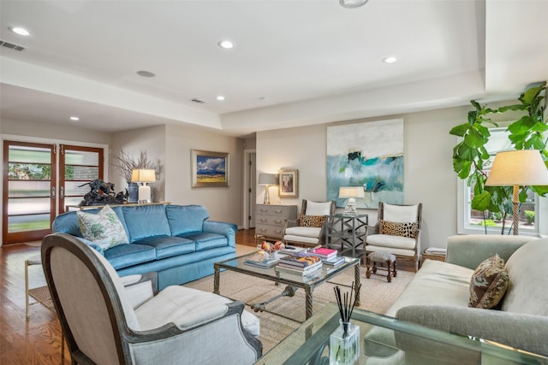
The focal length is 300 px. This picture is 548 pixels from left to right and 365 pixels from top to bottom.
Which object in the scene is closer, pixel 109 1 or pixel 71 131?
pixel 109 1

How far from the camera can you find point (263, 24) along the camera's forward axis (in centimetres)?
275

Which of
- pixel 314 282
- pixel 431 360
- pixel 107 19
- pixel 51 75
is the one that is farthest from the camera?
pixel 51 75

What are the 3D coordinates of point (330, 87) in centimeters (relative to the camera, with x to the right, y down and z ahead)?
(87, -145, 451)

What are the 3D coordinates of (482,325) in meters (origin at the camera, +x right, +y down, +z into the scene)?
(0.80, 0.55, 1.13)

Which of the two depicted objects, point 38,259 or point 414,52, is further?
point 414,52

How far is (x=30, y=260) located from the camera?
258 cm

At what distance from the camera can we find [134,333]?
1195mm

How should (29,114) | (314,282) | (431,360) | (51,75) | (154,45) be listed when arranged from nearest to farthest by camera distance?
(431,360), (314,282), (154,45), (51,75), (29,114)

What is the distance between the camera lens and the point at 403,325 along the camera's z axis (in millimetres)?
1285

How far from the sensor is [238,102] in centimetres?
534

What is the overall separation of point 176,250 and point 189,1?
2523mm

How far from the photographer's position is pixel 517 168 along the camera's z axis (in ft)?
8.29

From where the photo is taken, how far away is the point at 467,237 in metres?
2.69

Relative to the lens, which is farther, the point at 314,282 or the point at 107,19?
the point at 107,19

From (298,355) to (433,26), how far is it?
118 inches

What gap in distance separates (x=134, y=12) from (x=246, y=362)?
9.28 feet

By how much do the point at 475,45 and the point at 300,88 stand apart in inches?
88.6

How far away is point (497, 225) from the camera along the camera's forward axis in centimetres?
430

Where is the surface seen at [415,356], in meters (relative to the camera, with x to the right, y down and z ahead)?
(0.57, 0.70, 1.19)

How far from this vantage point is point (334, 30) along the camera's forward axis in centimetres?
284

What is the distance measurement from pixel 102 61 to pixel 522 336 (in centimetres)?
436

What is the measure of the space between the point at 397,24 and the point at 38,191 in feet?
23.6
